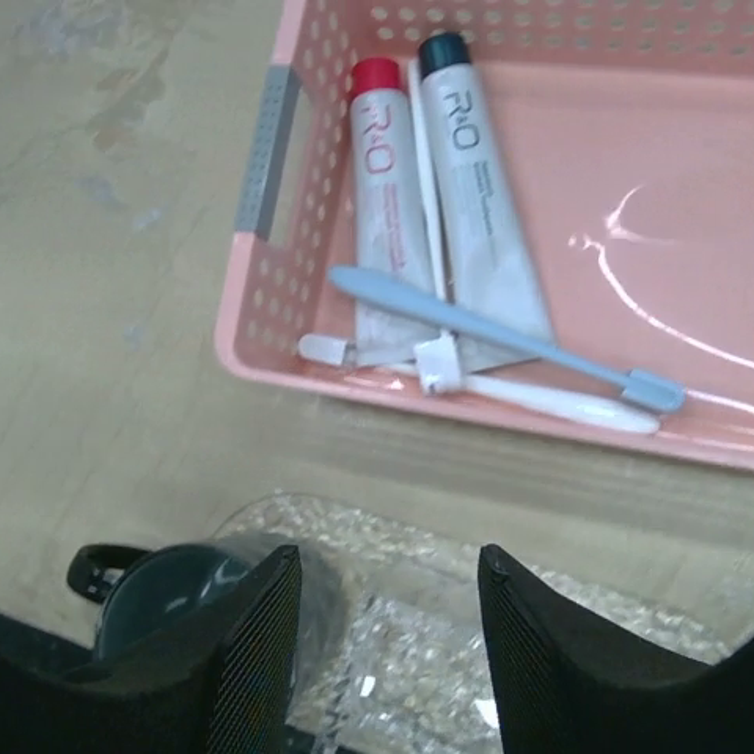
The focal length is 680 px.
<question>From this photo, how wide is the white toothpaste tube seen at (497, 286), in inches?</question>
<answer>approximately 1.4 inches</answer>
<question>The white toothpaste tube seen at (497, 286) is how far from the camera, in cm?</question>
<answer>approximately 34.3 centimeters</answer>
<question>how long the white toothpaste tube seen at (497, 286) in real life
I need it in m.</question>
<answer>approximately 0.152 meters</answer>
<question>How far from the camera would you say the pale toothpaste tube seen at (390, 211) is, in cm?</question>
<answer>approximately 35.0 centimeters</answer>
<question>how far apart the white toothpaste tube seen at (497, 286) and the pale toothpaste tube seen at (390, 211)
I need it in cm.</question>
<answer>approximately 6.7 centimeters</answer>
